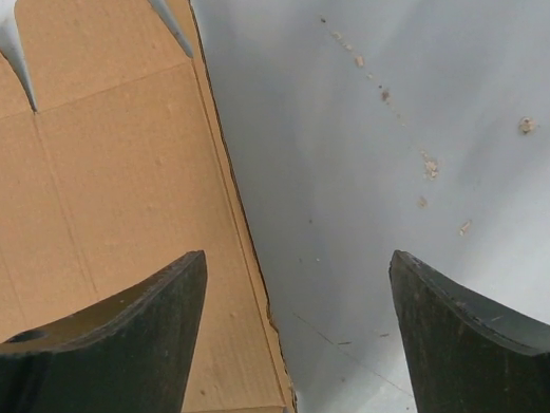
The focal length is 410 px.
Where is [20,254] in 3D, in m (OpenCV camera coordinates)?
(-0.144, 0.027, 0.240)

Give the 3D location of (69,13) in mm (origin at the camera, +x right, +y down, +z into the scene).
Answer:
(-101, -94, 206)

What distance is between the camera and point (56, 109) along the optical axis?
221 mm

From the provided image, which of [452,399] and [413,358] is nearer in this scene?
[452,399]

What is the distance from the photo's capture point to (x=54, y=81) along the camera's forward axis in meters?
0.218

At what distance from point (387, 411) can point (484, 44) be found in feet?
0.587

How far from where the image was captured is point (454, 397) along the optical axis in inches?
3.43

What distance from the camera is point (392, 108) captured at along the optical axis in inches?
7.19

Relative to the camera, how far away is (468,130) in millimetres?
177

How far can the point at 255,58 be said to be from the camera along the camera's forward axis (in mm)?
194

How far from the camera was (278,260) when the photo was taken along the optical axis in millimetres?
204

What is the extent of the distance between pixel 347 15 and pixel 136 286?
14.5 centimetres

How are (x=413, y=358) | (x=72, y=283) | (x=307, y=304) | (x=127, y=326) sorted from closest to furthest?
(x=127, y=326) < (x=413, y=358) < (x=307, y=304) < (x=72, y=283)

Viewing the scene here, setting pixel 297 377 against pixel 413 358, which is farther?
pixel 297 377

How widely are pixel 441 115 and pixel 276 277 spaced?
4.27 inches

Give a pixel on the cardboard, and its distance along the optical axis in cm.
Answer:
[95, 177], 22.2 cm

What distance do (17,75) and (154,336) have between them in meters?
0.192

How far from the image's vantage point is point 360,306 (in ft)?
0.650
